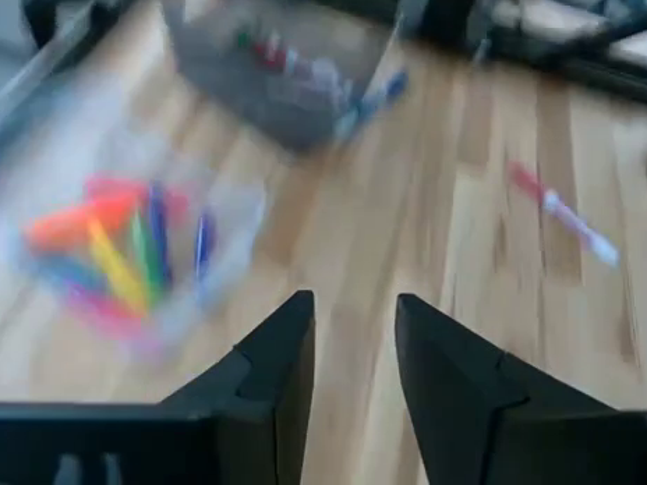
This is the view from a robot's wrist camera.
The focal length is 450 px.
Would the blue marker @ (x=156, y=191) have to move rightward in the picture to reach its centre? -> yes
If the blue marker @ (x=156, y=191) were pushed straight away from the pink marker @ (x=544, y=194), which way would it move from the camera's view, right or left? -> left
